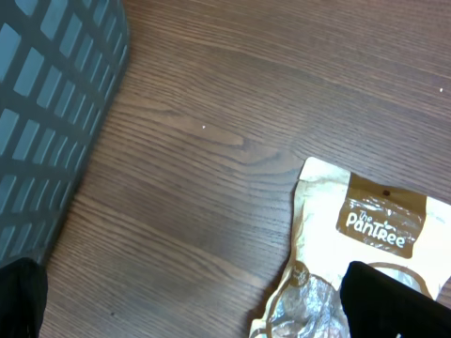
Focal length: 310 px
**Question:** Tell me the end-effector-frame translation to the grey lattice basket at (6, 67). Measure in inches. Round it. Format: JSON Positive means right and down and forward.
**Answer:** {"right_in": -4, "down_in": -2, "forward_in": 3}

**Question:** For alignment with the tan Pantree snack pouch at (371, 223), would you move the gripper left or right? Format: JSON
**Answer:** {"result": "right"}

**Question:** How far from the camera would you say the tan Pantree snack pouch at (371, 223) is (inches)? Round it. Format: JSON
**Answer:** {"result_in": 11}

